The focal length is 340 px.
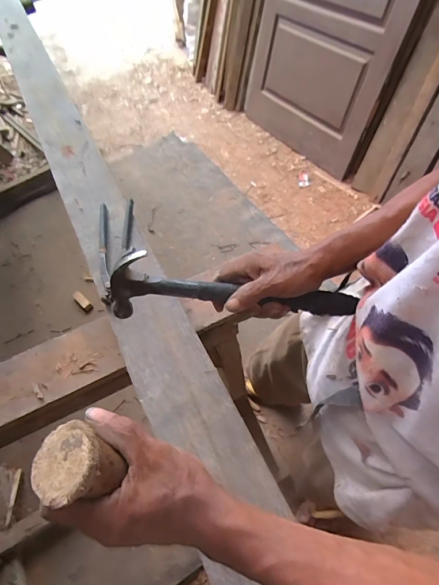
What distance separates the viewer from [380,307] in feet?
1.009

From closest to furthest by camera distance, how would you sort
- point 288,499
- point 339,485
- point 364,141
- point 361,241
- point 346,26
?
point 361,241 < point 339,485 < point 288,499 < point 346,26 < point 364,141

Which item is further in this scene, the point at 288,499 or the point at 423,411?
the point at 288,499

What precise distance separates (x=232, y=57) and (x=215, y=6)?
0.229 meters

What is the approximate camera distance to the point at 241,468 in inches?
16.38

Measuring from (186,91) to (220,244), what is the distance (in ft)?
3.990

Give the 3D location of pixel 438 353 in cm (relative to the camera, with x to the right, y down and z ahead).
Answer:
(16.8, 4.7, 25.6)

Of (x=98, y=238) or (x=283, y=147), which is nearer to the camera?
(x=98, y=238)

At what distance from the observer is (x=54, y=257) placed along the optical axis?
5.441 ft

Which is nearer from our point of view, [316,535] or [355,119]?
[316,535]

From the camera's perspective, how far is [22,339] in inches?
53.03

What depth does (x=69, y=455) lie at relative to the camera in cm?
23.3

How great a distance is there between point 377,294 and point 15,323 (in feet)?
4.828

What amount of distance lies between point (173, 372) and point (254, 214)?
137.2cm

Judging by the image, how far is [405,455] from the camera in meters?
0.341

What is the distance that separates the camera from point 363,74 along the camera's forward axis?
134.7cm

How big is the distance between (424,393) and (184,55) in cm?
264.8

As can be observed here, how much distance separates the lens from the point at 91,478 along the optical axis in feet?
0.746

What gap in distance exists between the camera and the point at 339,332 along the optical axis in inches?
18.88

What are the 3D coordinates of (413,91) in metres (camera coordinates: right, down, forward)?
(0.752, -0.780, 1.300)

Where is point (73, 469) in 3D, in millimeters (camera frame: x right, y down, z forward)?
(-99, 120, 228)

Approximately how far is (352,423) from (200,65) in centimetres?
227.3

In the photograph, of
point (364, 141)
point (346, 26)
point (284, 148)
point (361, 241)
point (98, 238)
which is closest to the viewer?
point (361, 241)
